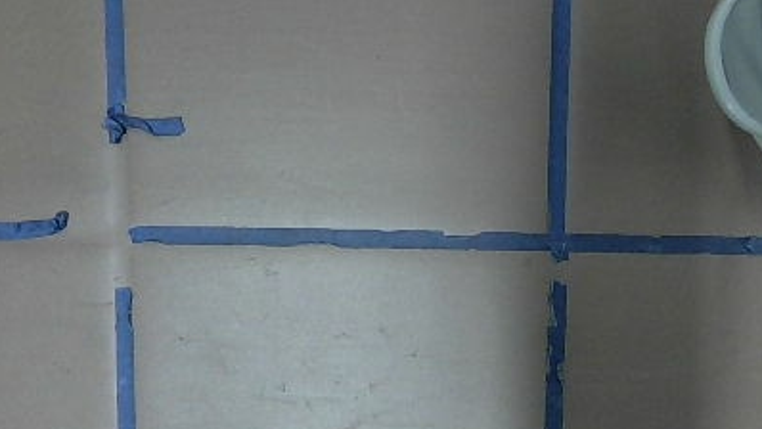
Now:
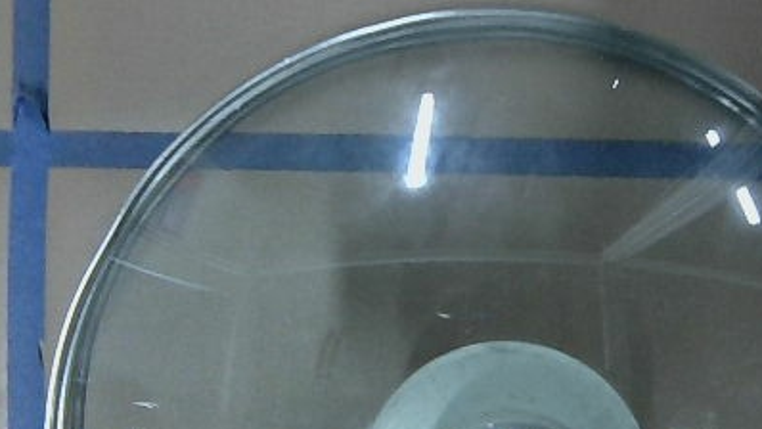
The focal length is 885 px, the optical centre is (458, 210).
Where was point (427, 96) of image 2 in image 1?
out of view
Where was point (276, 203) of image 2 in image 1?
out of view
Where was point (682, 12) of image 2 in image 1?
out of view
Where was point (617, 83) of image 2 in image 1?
out of view
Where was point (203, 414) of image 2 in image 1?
out of view
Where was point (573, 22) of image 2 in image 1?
out of view
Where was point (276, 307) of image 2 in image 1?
out of view
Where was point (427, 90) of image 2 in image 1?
out of view
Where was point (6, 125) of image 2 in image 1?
out of view
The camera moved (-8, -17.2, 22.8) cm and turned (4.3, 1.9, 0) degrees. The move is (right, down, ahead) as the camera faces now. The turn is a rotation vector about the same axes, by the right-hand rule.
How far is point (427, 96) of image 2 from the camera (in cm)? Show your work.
In image 1: out of view, so can't triangulate
Estimated depth ≈ 24.0 cm
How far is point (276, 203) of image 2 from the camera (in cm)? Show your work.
In image 1: out of view, so can't triangulate
Estimated depth ≈ 24.1 cm
